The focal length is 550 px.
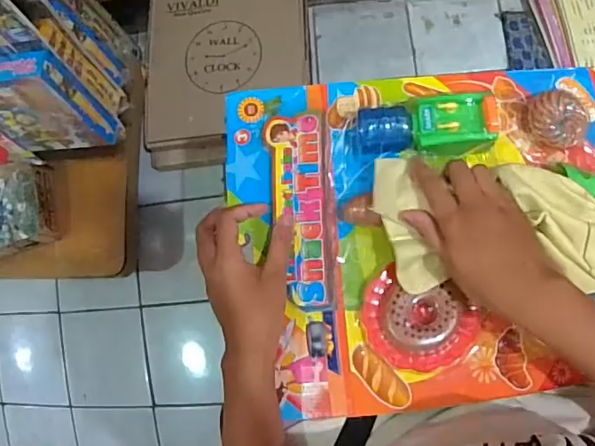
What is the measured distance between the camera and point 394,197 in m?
0.436

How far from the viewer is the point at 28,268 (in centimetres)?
93.0

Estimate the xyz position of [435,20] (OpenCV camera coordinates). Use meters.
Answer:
(0.277, -0.424, 1.055)

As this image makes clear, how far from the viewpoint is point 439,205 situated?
1.320 ft

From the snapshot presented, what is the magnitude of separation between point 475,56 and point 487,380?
0.805 m

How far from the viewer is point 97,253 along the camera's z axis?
93.2cm

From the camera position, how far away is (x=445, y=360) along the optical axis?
43.1 centimetres

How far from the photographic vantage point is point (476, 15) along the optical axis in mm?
1038

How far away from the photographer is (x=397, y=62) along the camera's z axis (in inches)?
41.32

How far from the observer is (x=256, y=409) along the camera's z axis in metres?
0.407

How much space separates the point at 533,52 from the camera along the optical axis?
1011 mm

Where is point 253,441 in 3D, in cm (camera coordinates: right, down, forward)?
(-3.9, 16.9, 40.2)

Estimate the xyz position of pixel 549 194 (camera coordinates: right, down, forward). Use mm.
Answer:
(202, -23, 407)

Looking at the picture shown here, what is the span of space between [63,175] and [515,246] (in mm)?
809
